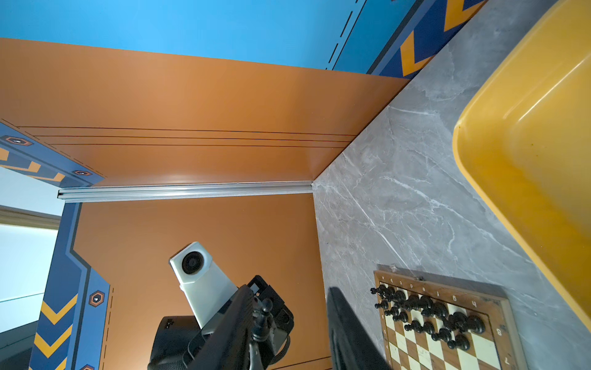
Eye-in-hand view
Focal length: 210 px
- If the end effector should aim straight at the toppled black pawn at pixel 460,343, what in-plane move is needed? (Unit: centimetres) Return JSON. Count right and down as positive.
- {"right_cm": 22.3, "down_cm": 20.7}
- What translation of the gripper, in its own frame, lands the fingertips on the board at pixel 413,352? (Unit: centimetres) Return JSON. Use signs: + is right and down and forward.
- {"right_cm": 21.5, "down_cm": 31.5, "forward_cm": 12.6}
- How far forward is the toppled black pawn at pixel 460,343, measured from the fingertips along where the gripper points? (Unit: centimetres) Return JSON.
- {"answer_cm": 8.4}
